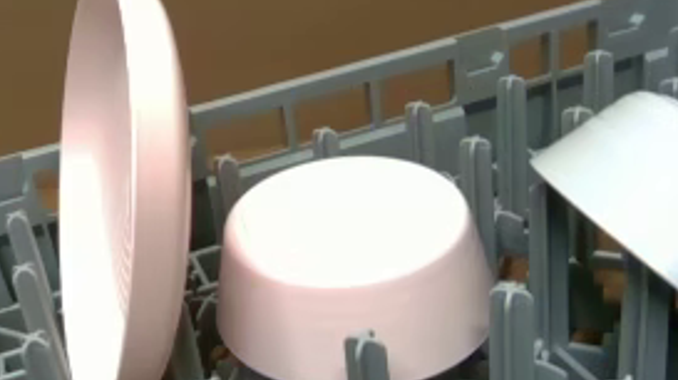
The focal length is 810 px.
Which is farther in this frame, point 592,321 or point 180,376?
point 592,321

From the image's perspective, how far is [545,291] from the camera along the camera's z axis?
366 millimetres

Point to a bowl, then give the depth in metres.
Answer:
(351,266), 0.304 metres

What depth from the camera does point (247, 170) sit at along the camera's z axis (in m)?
0.456

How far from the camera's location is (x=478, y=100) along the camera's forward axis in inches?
19.06

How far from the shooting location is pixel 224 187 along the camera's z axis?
40.9 cm

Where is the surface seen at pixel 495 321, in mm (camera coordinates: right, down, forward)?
(50, 43, 285)

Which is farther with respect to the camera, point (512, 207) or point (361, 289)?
point (512, 207)

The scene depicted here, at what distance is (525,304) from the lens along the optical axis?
280 millimetres

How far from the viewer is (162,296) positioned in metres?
0.248

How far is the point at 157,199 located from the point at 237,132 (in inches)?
9.70

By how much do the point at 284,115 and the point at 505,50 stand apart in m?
0.134

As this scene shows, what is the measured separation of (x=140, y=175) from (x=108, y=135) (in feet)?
0.486

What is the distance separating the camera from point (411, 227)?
1.050 ft

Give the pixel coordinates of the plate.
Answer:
(122, 180)

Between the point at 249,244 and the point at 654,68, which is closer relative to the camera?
the point at 249,244

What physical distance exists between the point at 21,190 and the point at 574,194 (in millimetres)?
272

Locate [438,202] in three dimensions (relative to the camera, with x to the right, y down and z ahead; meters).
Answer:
(0.037, 0.005, 0.333)

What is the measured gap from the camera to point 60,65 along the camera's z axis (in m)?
0.563
